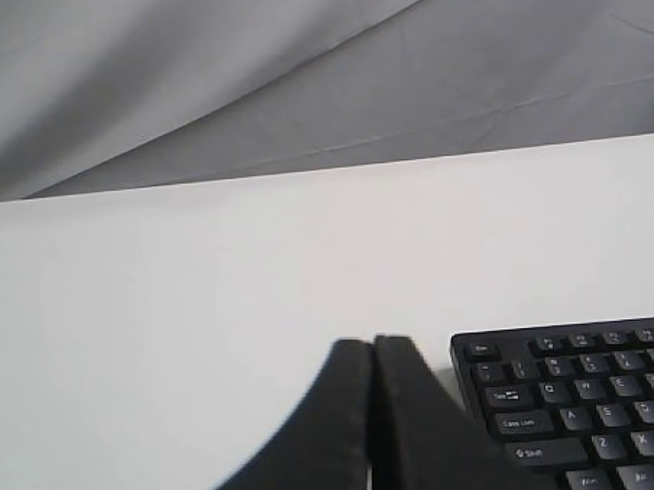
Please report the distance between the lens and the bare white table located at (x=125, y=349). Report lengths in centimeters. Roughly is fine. The depth is 46 centimeters.
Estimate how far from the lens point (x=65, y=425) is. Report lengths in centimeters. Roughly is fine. Approximately 40 centimeters.
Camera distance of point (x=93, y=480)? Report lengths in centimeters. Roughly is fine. 37 centimeters.
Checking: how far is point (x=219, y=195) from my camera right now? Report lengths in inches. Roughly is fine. The depth is 24 inches.
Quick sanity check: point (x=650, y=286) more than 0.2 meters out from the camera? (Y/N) Y
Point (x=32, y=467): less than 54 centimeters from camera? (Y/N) Y
